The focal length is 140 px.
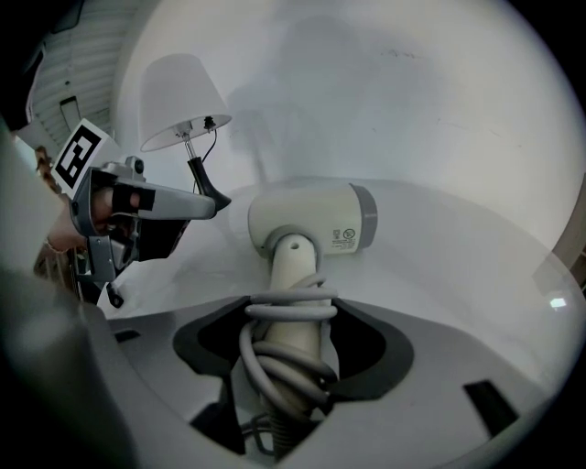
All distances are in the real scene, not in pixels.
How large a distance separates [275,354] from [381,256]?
163mm

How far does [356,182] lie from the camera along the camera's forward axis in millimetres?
327

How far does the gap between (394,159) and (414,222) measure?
0.185m

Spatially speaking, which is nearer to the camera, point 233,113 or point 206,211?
point 206,211

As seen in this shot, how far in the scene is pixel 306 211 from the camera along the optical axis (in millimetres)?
112

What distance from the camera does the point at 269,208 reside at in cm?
11.6

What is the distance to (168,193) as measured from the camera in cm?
9.9

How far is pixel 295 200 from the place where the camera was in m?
0.115

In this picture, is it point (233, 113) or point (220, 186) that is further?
point (220, 186)

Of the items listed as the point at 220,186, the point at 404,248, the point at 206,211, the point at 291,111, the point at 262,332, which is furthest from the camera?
the point at 220,186

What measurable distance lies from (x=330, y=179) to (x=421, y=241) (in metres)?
0.271

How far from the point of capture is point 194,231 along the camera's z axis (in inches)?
10.98

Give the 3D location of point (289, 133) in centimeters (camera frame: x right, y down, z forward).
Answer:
(-1.2, -28.0, 34.8)

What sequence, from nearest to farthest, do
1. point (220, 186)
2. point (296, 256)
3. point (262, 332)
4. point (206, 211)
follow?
point (262, 332), point (296, 256), point (206, 211), point (220, 186)

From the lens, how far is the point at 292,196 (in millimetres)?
117

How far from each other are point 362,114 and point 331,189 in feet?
0.979

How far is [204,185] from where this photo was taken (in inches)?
11.31

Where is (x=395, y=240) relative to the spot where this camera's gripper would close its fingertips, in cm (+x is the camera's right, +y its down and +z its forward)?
(15.3, -4.0, 6.9)

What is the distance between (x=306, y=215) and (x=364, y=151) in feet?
1.028

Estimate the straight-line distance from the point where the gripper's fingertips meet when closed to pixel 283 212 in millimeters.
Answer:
69

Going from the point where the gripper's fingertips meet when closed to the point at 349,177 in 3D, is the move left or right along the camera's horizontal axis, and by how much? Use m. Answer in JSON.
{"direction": "right", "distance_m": 0.160}

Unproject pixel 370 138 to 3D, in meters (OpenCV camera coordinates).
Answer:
(0.184, -0.224, 0.274)

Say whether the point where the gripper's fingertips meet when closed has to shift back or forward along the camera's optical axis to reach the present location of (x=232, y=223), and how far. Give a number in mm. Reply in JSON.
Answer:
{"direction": "forward", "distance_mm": 167}

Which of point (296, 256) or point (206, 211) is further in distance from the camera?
point (206, 211)

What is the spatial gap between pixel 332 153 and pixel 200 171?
1.092ft

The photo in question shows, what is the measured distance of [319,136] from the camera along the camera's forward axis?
0.324 meters

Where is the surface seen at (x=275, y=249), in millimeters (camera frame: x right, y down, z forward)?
(-16, 15, 115)
